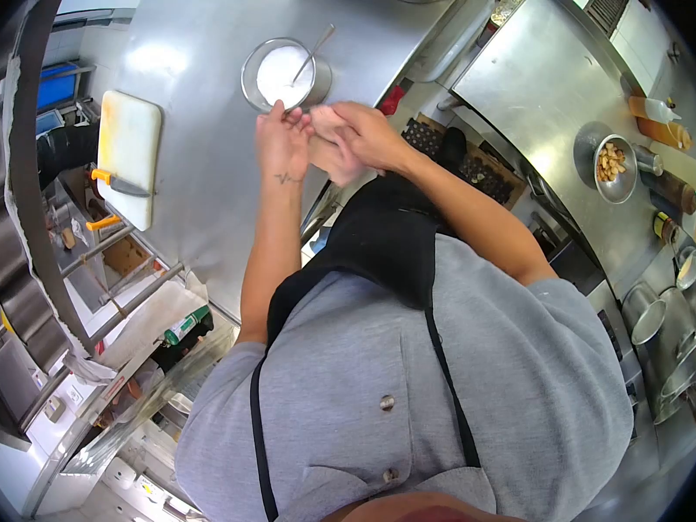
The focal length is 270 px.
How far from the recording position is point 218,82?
39.6cm

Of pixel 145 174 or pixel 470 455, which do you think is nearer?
pixel 470 455

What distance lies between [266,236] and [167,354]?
6.876 ft

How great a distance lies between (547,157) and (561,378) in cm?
49.2

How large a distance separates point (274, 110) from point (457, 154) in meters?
1.03

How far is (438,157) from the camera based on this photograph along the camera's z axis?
112.1cm

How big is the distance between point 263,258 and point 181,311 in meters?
0.40

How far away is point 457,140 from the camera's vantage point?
3.494 ft

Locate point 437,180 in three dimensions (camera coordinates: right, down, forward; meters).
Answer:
(0.114, -0.102, 0.313)

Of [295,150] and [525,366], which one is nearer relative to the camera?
[525,366]

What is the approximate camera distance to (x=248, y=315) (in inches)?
13.64

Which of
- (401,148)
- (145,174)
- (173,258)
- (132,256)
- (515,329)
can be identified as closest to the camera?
(515,329)

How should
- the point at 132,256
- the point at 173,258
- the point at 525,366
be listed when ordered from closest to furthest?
the point at 525,366 < the point at 173,258 < the point at 132,256

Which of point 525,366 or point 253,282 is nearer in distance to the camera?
point 525,366

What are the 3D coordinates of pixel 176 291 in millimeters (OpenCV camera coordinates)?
(-438, 76, 581)

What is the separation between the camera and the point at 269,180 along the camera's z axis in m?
0.31

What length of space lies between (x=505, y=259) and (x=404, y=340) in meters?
0.20

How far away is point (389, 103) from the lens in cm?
56.3

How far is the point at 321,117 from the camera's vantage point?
32.4 centimetres

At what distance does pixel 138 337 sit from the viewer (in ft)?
1.49

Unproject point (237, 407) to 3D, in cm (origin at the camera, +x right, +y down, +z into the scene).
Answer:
(-9.5, 12.7, 19.2)

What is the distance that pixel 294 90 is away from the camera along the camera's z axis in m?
0.35

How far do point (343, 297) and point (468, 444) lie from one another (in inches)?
7.50
